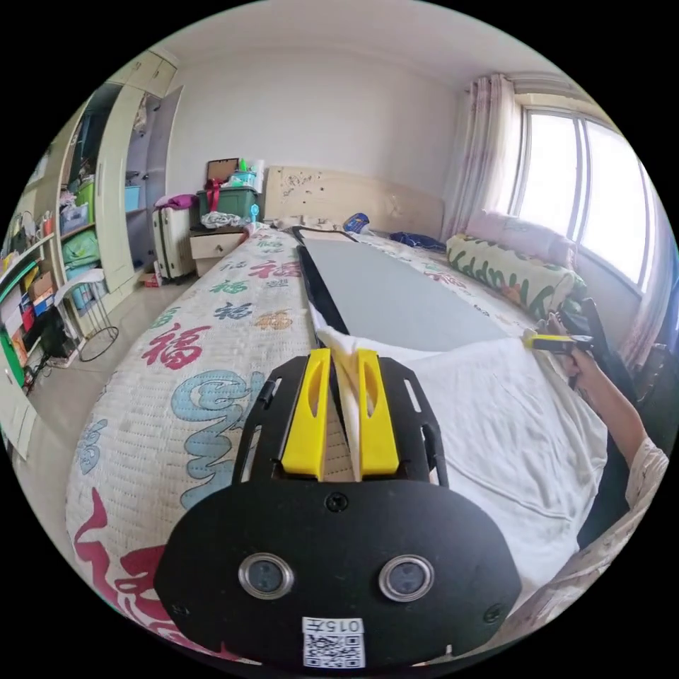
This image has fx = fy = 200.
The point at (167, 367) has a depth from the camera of 9.1 in.
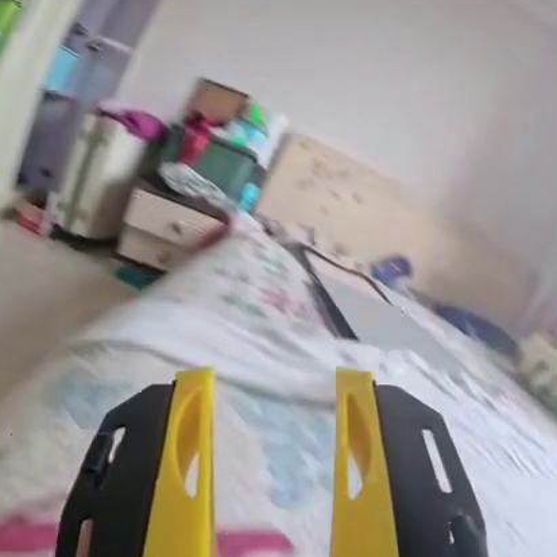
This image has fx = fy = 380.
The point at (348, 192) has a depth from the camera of 99.2 in.
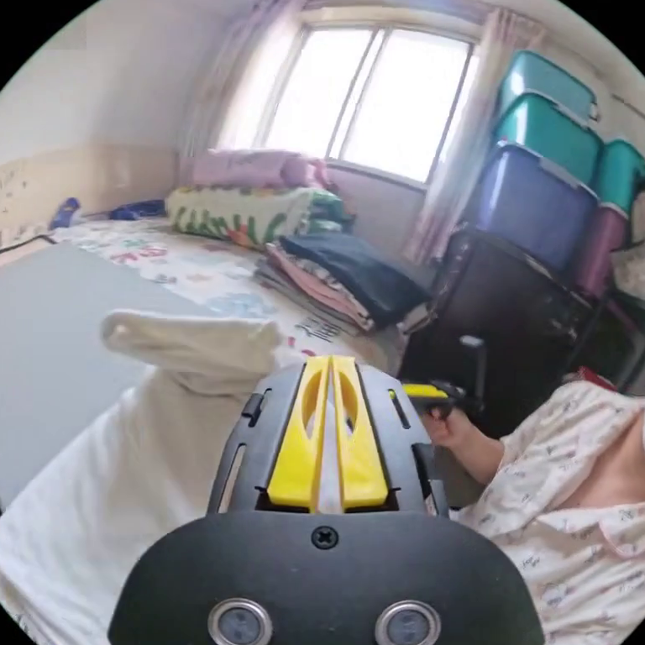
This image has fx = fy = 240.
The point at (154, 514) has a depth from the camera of 4.7 in.
